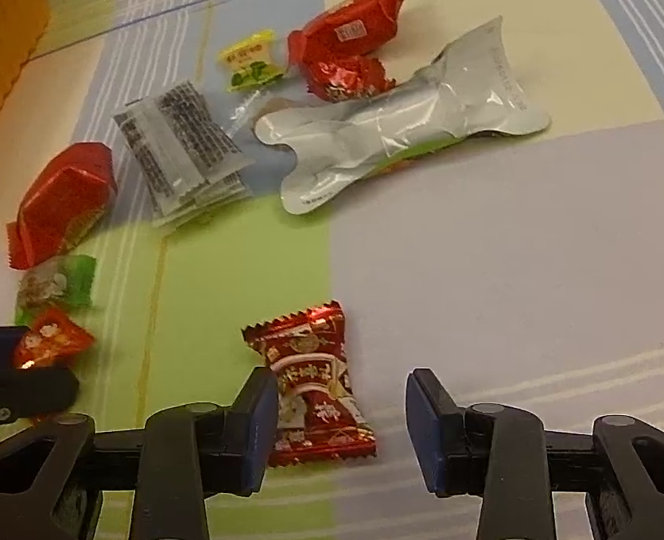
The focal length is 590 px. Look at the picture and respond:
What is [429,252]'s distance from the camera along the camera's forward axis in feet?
0.698

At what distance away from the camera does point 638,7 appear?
25.7 centimetres

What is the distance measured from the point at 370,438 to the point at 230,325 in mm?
70

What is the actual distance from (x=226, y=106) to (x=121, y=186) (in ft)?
0.212

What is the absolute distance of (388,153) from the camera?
8.86 inches

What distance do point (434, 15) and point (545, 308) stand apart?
175mm

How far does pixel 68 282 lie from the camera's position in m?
0.234

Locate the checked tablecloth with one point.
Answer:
(622, 247)

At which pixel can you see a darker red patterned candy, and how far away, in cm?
(316,386), 18.5 cm

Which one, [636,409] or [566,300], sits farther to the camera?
[566,300]

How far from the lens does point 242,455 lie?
92 millimetres

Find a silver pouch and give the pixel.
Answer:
(407, 124)

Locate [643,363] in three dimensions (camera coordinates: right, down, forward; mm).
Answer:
(99, 31, 171)

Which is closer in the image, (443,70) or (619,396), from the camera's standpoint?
(619,396)

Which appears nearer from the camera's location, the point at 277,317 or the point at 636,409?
the point at 636,409

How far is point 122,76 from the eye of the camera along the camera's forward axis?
0.324 m

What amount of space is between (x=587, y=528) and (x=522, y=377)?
0.054 m

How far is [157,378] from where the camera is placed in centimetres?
21.1

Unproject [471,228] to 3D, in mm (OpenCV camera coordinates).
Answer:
(51, -15, 213)

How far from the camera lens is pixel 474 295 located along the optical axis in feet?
0.653
